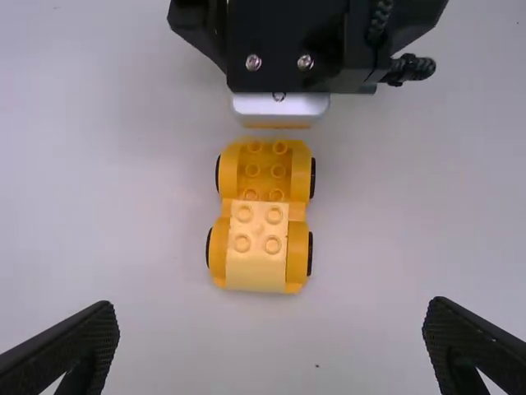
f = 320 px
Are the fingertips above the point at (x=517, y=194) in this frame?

No.

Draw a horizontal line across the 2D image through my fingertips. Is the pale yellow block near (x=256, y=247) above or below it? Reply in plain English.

In the 2D image, the pale yellow block near (x=256, y=247) is above the fingertips.

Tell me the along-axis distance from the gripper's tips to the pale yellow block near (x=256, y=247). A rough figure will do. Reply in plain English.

Moving straight along its axis, the tool tip reaches the level of the pale yellow block near (x=256, y=247) after 7 cm.

